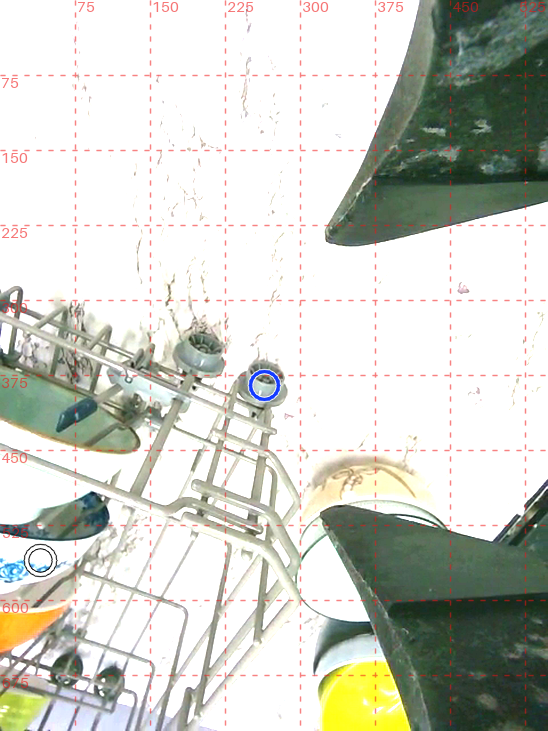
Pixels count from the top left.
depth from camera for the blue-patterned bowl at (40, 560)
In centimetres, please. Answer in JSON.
{"result_cm": 25.9}
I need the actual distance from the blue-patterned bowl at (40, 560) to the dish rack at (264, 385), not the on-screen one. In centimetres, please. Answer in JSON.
{"result_cm": 16.8}
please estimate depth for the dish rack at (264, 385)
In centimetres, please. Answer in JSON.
{"result_cm": 29.4}
